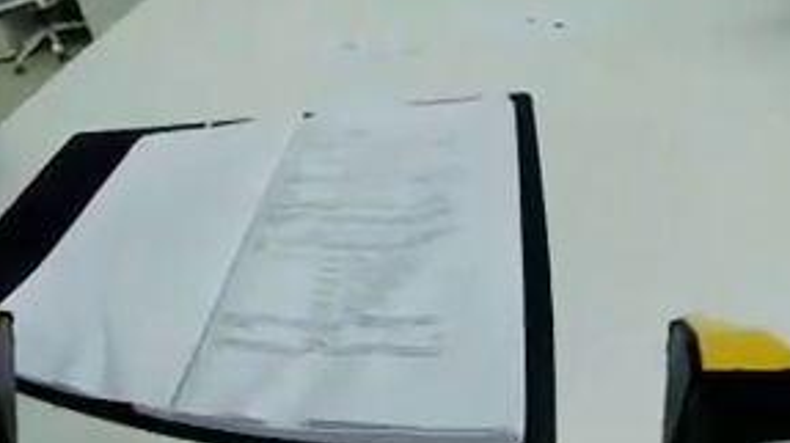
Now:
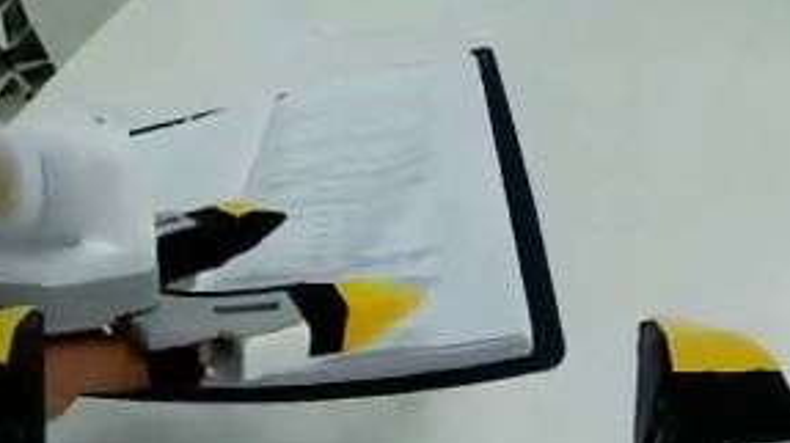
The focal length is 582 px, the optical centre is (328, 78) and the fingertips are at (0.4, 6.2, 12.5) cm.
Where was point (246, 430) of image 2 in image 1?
out of view
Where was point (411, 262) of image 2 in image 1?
[415, 329]
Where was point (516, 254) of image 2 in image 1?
[522, 332]
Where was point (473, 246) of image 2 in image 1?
[480, 319]
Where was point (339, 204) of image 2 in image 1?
[350, 250]
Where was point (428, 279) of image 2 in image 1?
[428, 351]
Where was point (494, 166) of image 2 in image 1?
[515, 230]
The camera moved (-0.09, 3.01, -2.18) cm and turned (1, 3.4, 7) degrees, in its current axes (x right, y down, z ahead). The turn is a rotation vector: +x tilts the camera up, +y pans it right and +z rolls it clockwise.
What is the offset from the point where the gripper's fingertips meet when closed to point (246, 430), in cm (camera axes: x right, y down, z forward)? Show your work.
In image 1: out of view, so can't triangulate
Depth by eye ≈ 25.8 cm
Right of the camera ≈ -4.2 cm
Down from the camera ≈ 18.1 cm
From the fingertips = (right, down, depth) - fingertips = (-4.2, 18.1, 25.8) - (0.4, 6.2, 12.5) = (-4.6, 11.9, 13.3) cm
Would the fingertips close on that exact spot? no
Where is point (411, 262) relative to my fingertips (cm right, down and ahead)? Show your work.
In image 1: (415, 329)
Lens distortion: too large to triangulate
Depth by eye ≈ 30.9 cm
Right of the camera ≈ 4.6 cm
Down from the camera ≈ 10.2 cm
From the fingertips = (right, down, depth) - fingertips = (4.6, 10.2, 30.9) - (0.4, 6.2, 12.5) = (4.2, 4.0, 18.4) cm
Would the fingertips close on that exact spot? no
